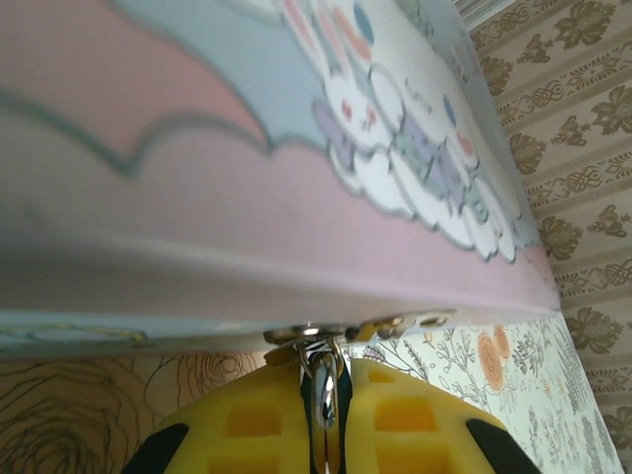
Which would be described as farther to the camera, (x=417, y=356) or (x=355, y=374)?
(x=417, y=356)

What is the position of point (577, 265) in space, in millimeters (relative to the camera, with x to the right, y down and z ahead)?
(379, 40, 560)

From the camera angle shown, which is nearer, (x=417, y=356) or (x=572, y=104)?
(x=417, y=356)

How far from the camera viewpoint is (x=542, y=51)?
58.4 centimetres

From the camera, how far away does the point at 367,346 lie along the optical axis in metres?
0.162

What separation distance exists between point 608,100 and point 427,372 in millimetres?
556

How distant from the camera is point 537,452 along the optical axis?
277 millimetres

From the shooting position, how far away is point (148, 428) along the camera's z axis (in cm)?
8.6

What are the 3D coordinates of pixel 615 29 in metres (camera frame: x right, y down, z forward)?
(0.410, -0.289, 0.529)

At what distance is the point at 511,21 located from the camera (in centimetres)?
60.9

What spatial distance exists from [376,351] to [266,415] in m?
0.104

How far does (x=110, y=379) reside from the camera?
3.30 inches

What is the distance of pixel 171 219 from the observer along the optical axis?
27mm

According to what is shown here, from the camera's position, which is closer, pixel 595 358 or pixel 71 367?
pixel 71 367

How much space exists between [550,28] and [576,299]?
0.410m

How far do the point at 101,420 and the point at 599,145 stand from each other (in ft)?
2.174

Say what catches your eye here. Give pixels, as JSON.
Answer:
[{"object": "tiny dark bluish padlock", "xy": [324, 395]}, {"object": "tin", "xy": [247, 178]}]

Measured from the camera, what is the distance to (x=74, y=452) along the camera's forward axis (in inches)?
2.94
